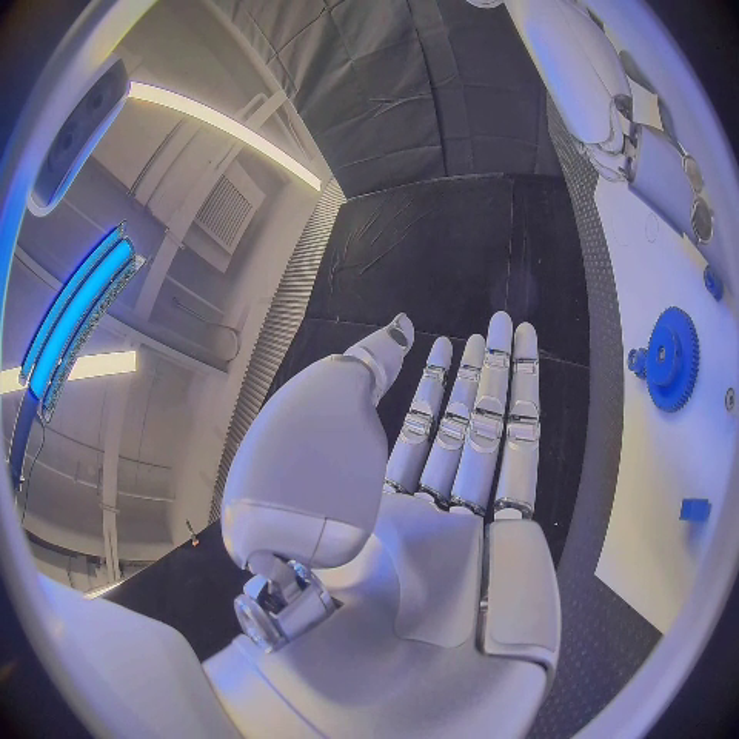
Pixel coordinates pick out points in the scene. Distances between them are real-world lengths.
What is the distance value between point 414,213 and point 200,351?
1.982 m

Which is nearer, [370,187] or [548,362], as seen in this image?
[548,362]

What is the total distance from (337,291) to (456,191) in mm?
696

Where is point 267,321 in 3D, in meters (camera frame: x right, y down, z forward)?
(-0.858, -0.330, 1.568)

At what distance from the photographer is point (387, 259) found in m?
0.879

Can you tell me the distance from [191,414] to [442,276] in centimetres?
212.1

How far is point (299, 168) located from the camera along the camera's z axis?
1265 millimetres

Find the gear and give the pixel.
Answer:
[670, 357]

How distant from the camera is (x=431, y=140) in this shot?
2.497 ft

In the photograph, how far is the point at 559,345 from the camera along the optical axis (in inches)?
19.54

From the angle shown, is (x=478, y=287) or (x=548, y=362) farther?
(x=478, y=287)

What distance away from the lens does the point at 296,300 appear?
4.525ft

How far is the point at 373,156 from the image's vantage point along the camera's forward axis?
89.8cm

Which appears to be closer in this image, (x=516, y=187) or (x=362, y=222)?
(x=516, y=187)

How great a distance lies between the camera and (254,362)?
153.3 cm

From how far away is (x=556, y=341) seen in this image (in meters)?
0.503

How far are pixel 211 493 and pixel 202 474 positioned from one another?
0.597 ft

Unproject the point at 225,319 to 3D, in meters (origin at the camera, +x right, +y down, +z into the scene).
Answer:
(-1.365, -0.388, 1.652)
